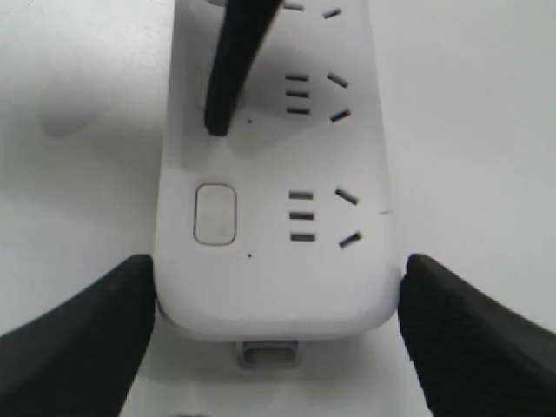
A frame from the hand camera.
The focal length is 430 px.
Which way does the power strip have to go in the picture to reach the end switch? Up or down?
A) down
B) up
B)
which way from the end switch are the jaws in the image, right or left?
A) left
B) right
B)
